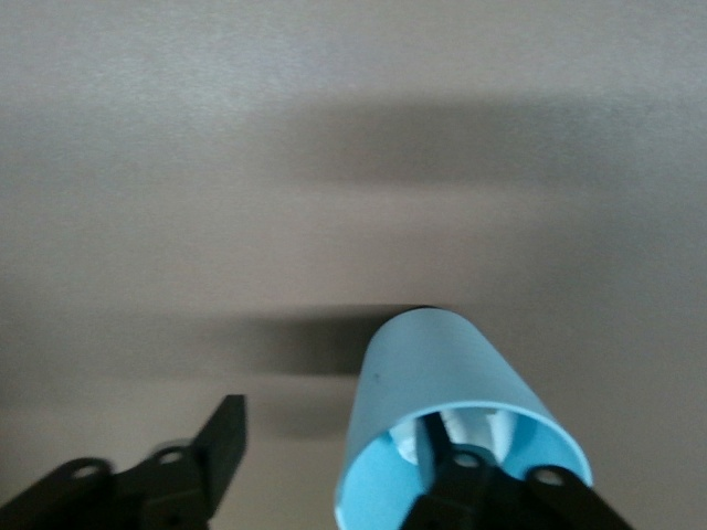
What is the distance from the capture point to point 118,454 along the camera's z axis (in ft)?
0.74

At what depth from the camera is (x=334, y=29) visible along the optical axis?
156 millimetres

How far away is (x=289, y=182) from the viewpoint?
176 millimetres

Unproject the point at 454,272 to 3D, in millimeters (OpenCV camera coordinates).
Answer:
(43, 1, 189)

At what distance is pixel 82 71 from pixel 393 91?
0.12 metres

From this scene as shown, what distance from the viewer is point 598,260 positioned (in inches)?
7.36

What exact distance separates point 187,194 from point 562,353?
185 millimetres

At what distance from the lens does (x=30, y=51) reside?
0.520 feet

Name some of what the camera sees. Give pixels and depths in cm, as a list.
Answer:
- cup [442, 364]: 14.0 cm

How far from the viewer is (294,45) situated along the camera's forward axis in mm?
158

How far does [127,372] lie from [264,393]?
6.7cm

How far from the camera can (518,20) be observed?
15.5 centimetres

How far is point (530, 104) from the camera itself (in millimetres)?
165

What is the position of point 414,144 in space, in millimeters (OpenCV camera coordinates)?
(23, -50, 170)

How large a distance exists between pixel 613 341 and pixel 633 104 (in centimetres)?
10.6

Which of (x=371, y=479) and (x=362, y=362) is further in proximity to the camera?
(x=362, y=362)

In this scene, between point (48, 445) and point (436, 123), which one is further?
point (48, 445)

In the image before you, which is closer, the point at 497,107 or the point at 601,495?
the point at 497,107
